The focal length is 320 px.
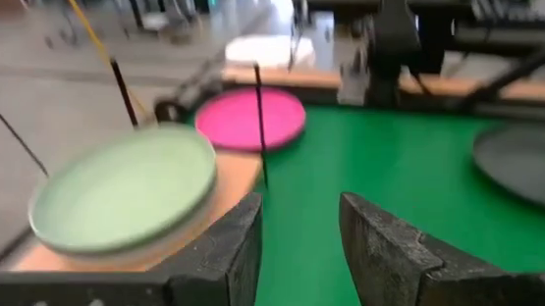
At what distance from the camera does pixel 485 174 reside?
1.459ft

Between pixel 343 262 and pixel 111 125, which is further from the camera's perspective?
pixel 111 125

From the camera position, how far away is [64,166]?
366mm

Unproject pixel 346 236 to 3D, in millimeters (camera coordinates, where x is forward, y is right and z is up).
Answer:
(97, 22, -26)

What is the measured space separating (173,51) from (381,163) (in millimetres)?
3328

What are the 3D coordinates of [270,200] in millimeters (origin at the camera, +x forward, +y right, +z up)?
(436, -3, -65)

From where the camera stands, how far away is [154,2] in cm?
402.8

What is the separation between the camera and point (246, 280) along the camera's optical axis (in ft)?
0.247

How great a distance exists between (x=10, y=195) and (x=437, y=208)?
6.995 feet

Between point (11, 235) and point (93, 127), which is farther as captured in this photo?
point (93, 127)

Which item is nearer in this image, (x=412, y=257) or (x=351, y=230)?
(x=412, y=257)

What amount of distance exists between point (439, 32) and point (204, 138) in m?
0.669

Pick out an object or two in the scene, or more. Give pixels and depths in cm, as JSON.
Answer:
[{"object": "green plate", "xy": [126, 188], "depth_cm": 36.2}, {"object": "magenta plate", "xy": [250, 120], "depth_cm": 57.2}]

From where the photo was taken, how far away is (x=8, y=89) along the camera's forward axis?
2.859 metres

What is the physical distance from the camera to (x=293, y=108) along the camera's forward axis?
592mm

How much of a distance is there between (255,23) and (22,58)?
2.690 metres

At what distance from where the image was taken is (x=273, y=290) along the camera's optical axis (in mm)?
327

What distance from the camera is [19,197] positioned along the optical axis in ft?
5.629
